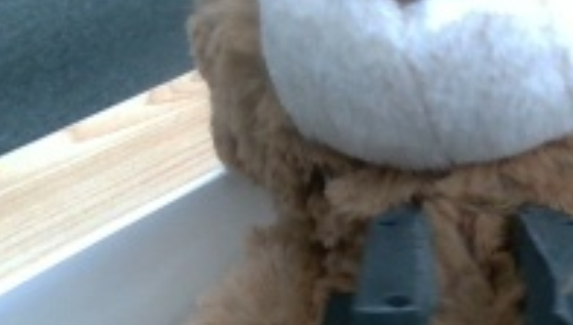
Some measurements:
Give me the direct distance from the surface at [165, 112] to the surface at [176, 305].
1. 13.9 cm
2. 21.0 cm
2
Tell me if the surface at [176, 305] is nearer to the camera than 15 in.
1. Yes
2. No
1
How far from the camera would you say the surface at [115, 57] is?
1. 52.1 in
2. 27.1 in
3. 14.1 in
1
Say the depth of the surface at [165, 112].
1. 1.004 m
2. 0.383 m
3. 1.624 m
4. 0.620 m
2
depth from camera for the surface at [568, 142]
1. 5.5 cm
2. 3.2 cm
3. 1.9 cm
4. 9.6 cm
4
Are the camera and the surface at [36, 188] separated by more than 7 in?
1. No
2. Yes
2
